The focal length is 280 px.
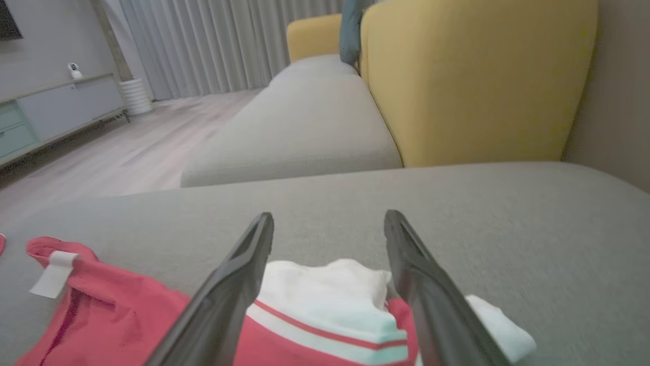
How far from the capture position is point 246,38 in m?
3.535

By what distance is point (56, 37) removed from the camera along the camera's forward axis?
251.3 centimetres

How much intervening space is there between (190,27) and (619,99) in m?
4.146

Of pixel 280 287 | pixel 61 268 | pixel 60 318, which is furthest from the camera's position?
pixel 61 268

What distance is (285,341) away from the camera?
172 mm

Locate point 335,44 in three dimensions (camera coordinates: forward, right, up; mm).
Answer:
(2620, 95, 1274)

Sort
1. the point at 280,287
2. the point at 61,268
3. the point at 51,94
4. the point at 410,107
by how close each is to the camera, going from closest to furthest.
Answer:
1. the point at 280,287
2. the point at 61,268
3. the point at 410,107
4. the point at 51,94

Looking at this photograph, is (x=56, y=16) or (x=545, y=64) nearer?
(x=545, y=64)

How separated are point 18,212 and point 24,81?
1.560m

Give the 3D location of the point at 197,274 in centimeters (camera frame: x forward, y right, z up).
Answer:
(29.4, -13.8, -9.8)

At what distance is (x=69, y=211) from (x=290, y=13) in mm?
3568

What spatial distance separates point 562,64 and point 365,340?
58.7 centimetres

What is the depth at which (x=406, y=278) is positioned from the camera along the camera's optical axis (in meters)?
0.083

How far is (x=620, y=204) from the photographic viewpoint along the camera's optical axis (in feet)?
1.089

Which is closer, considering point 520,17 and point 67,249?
point 67,249

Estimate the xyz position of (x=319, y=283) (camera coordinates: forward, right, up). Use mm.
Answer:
(214, -5, -79)

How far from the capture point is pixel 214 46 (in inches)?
141.36

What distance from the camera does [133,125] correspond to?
110.07 inches

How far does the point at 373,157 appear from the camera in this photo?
66.1cm

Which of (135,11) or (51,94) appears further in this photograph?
(135,11)

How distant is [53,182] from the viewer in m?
1.699

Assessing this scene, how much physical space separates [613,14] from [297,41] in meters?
2.611
